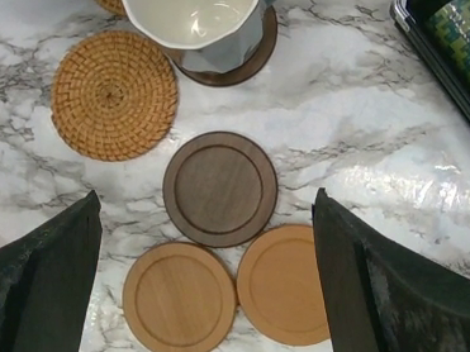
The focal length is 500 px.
Operator: What's the 3D distance the bare woven coaster near (114, 94) to the dark brown coaster near (221, 186)?
Robot: approx 11.5 centimetres
Operator: The dark brown coaster near (221, 186): how wide?
Robot: Just about 8.8 centimetres.
Operator: How far should the jaws open to grab the bare woven coaster near (114, 94)?
Robot: roughly 10.6 centimetres
